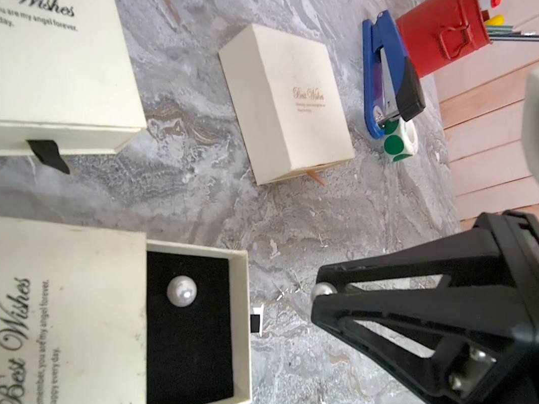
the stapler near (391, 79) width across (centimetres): 5.7
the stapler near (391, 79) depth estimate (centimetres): 38.8
